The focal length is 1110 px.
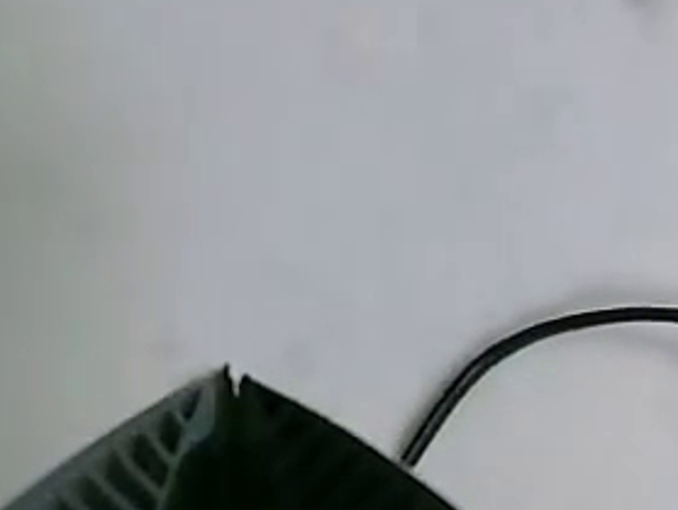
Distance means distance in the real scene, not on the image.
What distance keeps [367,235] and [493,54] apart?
5.3 cm

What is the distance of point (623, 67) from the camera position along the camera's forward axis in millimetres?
265

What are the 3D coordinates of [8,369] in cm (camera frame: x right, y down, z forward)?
(-8.1, 2.8, 27.0)

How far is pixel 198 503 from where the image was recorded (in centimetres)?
11.1

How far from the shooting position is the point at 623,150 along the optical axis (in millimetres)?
263

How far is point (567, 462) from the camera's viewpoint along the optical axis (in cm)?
25.6

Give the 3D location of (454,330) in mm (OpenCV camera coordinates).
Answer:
(27, 17, 262)

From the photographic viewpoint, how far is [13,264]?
27.3 centimetres

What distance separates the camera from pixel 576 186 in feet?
0.865

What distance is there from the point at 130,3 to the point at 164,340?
0.087 meters

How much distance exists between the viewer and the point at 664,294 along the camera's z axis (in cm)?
25.9

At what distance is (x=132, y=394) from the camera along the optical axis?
0.266 m

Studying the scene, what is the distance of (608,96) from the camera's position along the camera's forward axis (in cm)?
26.5

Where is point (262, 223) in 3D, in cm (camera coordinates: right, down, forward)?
(-1.9, -0.8, 26.9)

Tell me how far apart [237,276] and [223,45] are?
0.059m
